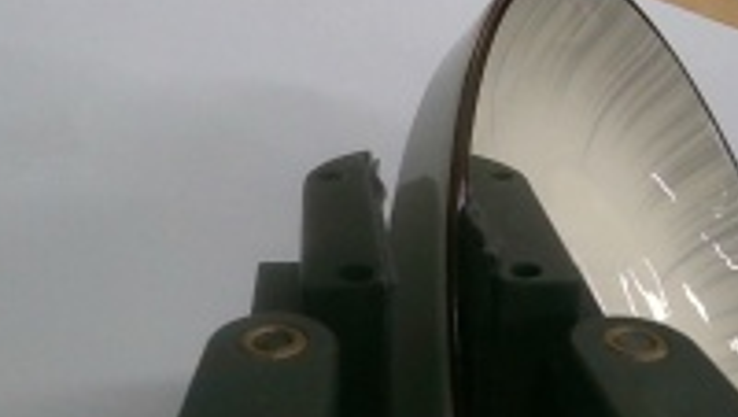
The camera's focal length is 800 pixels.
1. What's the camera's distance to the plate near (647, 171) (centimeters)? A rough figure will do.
around 21 centimeters
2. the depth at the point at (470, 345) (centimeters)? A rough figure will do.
around 9 centimeters
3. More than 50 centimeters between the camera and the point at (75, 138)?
no
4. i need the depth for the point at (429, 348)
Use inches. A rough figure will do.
around 3 inches
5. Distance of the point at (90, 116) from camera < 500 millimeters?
yes
